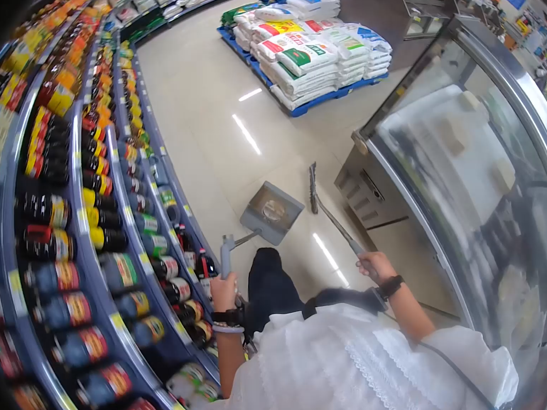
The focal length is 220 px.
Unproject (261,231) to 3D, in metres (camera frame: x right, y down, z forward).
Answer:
(-0.067, 0.140, 1.165)

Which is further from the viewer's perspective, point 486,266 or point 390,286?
point 486,266

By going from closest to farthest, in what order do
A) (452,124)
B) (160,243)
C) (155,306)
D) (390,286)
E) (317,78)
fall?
(390,286)
(452,124)
(155,306)
(160,243)
(317,78)

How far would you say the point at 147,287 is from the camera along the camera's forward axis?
0.685 metres

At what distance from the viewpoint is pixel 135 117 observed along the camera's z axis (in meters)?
1.413

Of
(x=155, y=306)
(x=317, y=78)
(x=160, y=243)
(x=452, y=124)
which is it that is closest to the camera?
(x=452, y=124)

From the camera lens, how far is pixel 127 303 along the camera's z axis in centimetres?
54.5

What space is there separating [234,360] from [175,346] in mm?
423

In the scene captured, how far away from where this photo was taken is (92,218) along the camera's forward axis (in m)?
0.587

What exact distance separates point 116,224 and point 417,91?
56.27 inches

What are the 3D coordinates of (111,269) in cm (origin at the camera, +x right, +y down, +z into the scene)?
(-55.7, 20.9, 56.6)

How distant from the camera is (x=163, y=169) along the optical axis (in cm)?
139.4

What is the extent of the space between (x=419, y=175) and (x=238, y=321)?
2.307ft

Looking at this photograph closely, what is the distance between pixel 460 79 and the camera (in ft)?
2.124

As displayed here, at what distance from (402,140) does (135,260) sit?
1077mm

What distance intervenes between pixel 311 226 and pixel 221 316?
1.100m

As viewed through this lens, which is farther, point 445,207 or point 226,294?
point 445,207

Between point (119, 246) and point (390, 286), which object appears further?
point (119, 246)

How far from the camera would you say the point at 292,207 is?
1246mm

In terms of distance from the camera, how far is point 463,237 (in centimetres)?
55.3

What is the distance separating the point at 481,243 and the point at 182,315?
1249mm

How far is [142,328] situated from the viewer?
21.46 inches

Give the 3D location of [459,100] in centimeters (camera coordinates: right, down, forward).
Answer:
(74.6, -44.8, 57.1)
